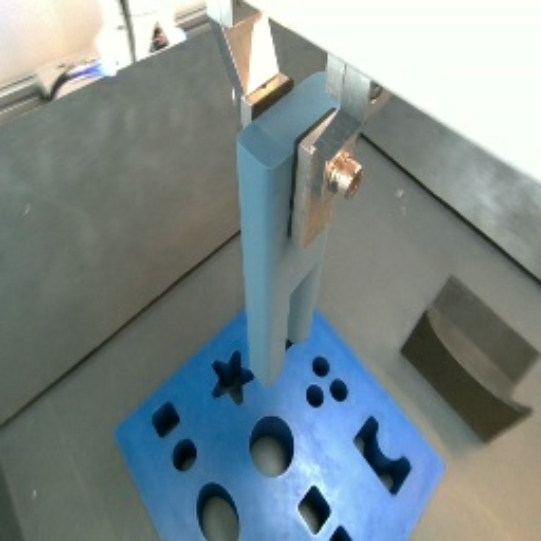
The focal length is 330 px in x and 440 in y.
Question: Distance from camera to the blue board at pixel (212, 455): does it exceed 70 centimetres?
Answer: No.

